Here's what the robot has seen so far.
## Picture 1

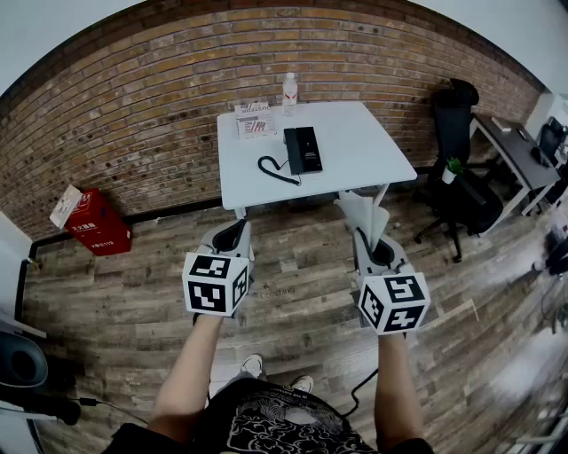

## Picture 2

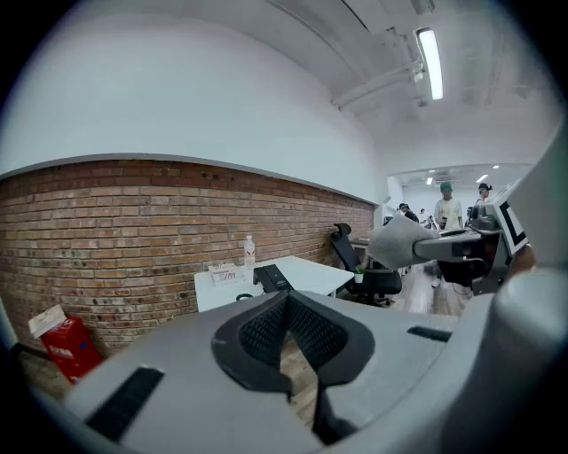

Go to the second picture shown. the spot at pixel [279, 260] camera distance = 3.5 feet
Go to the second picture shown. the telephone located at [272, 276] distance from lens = 1.9 feet
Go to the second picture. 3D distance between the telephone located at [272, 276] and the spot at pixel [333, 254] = 4.2 feet
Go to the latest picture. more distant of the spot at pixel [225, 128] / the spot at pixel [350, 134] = the spot at pixel [350, 134]
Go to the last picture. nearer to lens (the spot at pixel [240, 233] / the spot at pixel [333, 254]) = the spot at pixel [240, 233]
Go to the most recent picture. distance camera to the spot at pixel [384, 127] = 7.2 feet
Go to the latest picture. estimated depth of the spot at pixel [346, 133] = 5.5 feet
